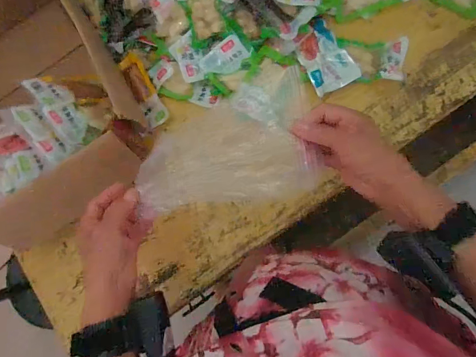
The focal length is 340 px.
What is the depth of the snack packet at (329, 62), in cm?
59.0
